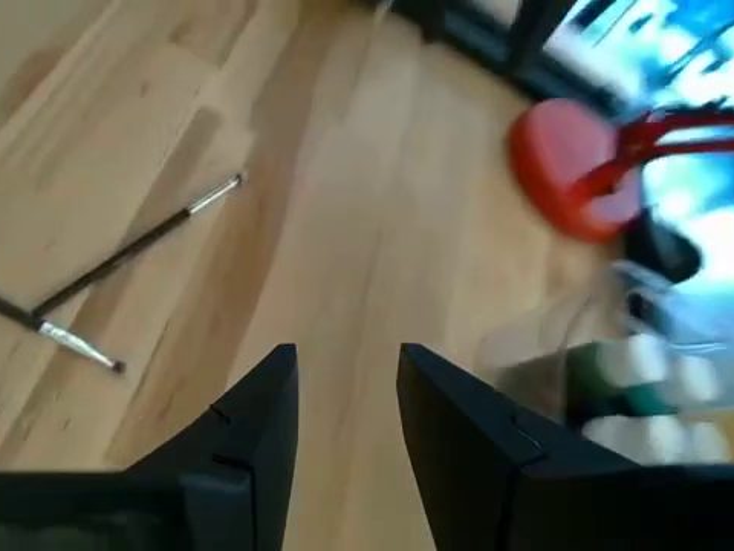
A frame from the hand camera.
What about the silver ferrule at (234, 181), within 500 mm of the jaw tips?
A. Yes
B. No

A

